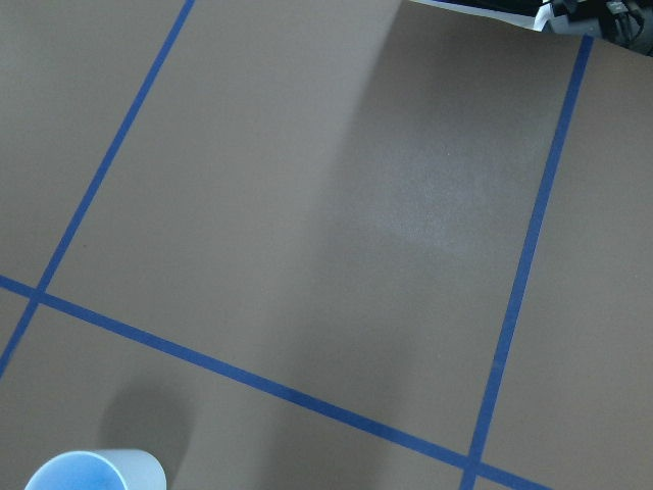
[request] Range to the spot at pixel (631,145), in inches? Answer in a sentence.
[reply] That's 16.8 inches.
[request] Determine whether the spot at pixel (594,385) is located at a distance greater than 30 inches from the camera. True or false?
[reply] false
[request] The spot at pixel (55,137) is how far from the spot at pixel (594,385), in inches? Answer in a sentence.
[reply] It comes to 21.4 inches.
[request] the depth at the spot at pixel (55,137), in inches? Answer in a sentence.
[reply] Its depth is about 18.7 inches.
